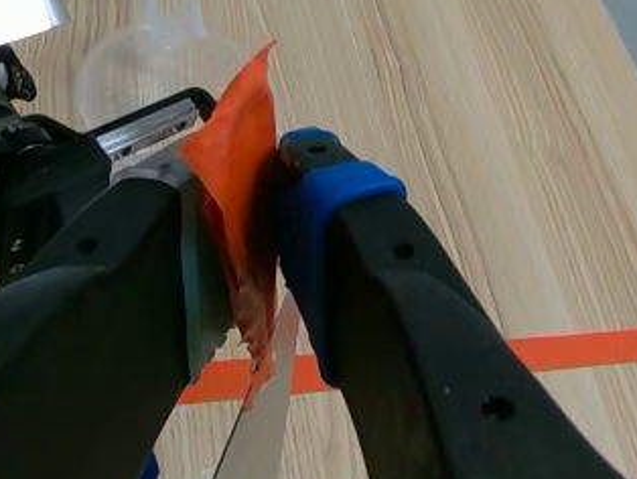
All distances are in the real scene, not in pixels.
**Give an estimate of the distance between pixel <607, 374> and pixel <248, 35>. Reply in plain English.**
Roughly 30.4 centimeters in a straight line.

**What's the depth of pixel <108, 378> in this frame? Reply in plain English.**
It's about 9.0 centimeters away.

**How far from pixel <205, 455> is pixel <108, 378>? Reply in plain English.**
It's about 30.3 centimeters.

